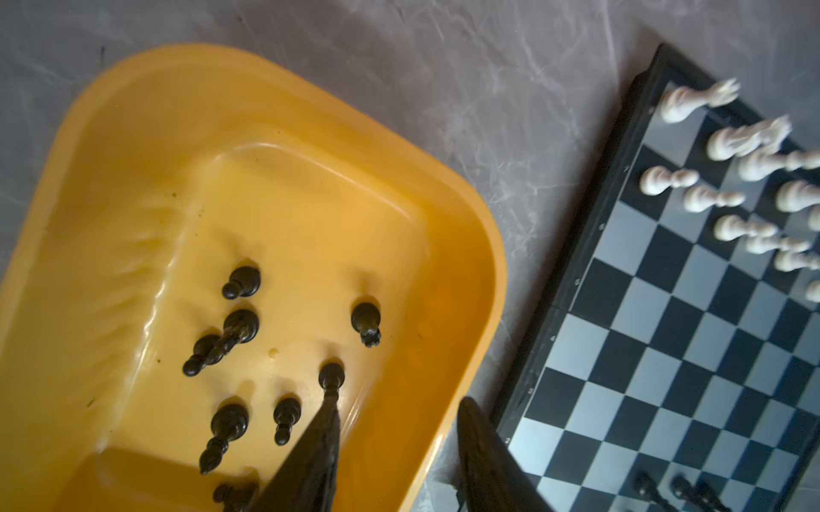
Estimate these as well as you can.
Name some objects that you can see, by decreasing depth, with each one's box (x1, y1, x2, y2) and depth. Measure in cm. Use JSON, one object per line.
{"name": "black chess piece", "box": [634, 471, 676, 512], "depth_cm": 21.4}
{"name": "black and white chessboard", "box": [495, 45, 820, 512], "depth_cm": 20.3}
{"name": "white chess piece", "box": [683, 186, 746, 212], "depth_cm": 18.2}
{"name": "black chess piece", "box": [351, 303, 381, 348], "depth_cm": 17.4}
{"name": "white chess piece", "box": [640, 166, 700, 196], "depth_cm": 17.3}
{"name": "black chess piece", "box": [273, 397, 301, 446], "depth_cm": 17.3}
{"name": "white chess piece", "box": [658, 78, 741, 123], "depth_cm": 16.8}
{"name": "black chess piece", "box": [199, 404, 249, 475], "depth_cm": 16.5}
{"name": "yellow plastic tray", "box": [0, 45, 506, 512], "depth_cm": 15.7}
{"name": "black chess piece", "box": [222, 266, 261, 300], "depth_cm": 15.6}
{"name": "black chess piece", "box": [182, 335, 220, 377], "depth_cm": 14.6}

